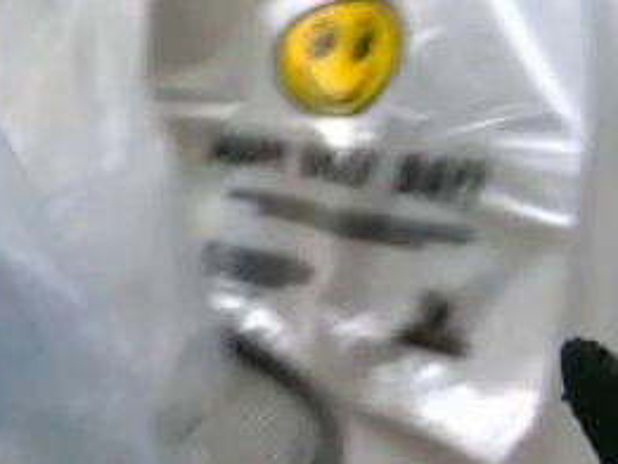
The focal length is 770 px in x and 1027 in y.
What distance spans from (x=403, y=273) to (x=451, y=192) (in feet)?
0.152

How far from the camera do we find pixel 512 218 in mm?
453

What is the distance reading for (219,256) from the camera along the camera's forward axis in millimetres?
580

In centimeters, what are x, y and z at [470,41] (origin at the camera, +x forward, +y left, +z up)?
(46.4, -8.6, 7.8)

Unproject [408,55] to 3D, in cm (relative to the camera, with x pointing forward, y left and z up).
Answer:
(48.5, -5.6, 7.7)

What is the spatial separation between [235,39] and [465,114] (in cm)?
18.4

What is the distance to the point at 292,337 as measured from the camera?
55.1cm

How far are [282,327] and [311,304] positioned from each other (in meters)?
0.034

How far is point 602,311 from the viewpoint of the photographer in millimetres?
483

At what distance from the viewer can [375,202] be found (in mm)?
497

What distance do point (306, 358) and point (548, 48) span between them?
0.208 meters

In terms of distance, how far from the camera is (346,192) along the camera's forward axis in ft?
1.664

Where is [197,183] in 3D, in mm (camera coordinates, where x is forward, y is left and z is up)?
(578, 84, 27)

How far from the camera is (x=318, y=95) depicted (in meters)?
0.530

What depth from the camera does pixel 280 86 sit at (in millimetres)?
554

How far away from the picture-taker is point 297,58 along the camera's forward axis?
0.548 metres

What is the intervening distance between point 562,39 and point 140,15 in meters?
0.318

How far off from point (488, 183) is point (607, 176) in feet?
0.242
